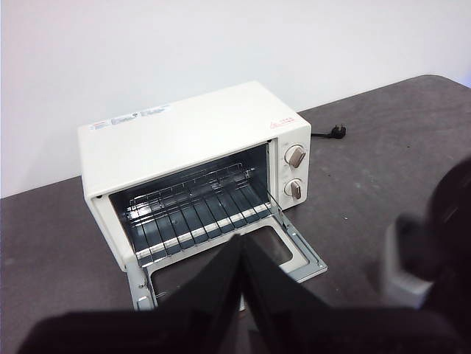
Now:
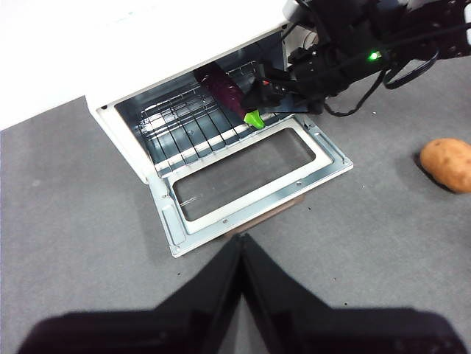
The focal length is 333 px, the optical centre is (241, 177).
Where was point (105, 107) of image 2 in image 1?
[100, 196]
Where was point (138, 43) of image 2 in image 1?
[139, 142]
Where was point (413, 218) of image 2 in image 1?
hidden
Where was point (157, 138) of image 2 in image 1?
[142, 225]
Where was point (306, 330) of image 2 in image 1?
on the gripper
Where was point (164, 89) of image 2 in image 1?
[156, 183]
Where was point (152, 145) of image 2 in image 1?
[136, 232]
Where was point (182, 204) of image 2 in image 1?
[158, 295]
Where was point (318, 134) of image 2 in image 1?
[295, 234]
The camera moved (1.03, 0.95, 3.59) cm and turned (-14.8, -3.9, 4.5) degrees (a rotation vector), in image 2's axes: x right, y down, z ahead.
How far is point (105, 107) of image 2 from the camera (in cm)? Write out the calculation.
Same point in image 1: (100, 196)
Lens distortion: small
Corrected for the turn = (100, 196) rotated by (14.8, 3.9, -4.5) degrees = (123, 120)
Shift in x = 123 - 105 = 18 px
Pixels from centre = 123 - 241 = -118 px
Depth = (focal length · move right - pixels from centre · move ahead) / shift = (333 · 1.03 - (-118) · 3.59) / 18 = (342.99 - (-423.62)) / 18 = 766.61 / 18 = 42.6 cm
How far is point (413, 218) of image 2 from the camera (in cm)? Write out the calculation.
Same point in image 1: hidden, so can't triangulate
Depth ≈ 47.3 cm
